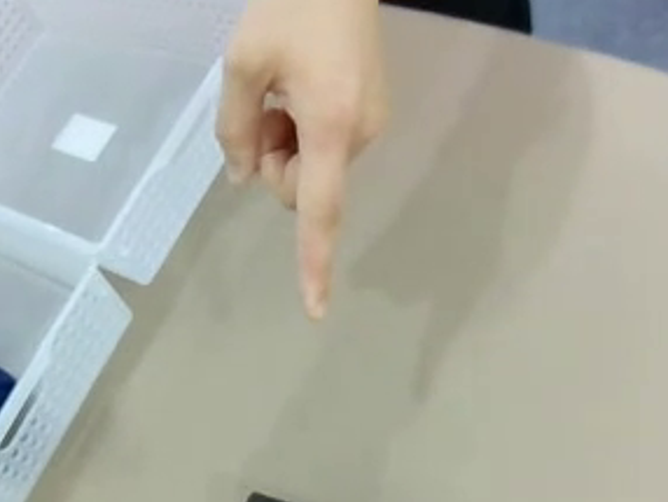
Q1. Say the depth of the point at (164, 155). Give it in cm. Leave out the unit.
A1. 52.3

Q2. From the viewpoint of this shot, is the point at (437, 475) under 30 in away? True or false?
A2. true

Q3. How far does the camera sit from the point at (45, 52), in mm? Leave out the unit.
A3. 721

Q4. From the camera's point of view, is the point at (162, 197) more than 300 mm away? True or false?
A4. true

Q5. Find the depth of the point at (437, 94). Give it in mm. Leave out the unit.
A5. 579

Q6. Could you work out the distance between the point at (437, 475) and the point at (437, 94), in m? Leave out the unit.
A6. 0.262

